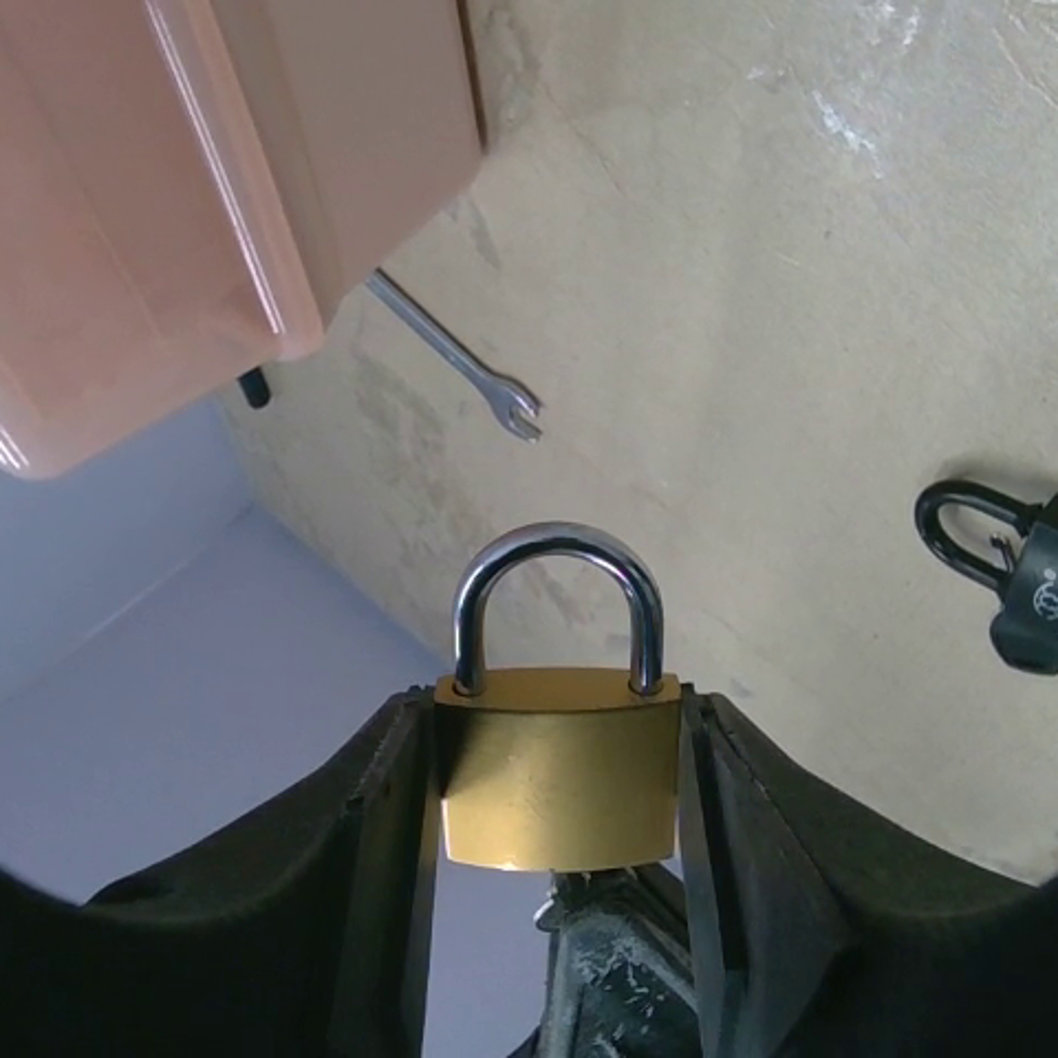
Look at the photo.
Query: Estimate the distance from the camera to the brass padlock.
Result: 5.5 inches
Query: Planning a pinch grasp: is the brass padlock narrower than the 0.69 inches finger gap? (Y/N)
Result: N
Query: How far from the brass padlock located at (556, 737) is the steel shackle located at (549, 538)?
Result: 1.1 inches
